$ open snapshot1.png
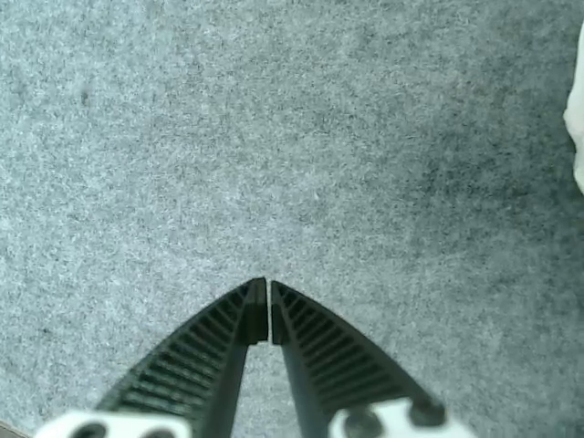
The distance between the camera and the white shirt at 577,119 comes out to 20.0 centimeters.
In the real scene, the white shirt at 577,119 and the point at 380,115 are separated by 9.4 centimeters, point to point.
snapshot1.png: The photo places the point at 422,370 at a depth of 22.4 centimeters.
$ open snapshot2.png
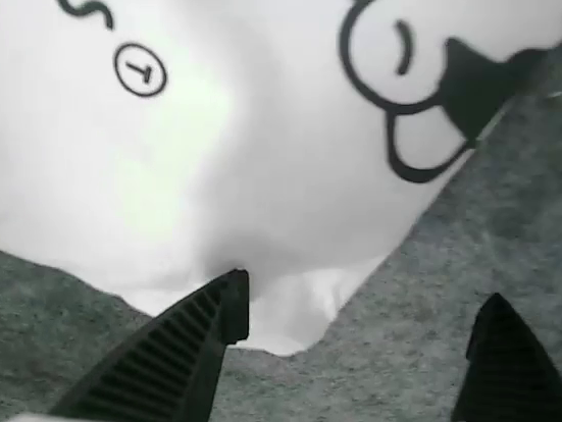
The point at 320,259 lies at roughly 15.4 centimeters from the camera.
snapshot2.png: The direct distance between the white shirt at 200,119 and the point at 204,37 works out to 2.2 centimeters.
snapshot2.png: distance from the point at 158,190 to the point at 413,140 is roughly 7.6 centimeters
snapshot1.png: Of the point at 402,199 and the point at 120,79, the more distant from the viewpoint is the point at 120,79.
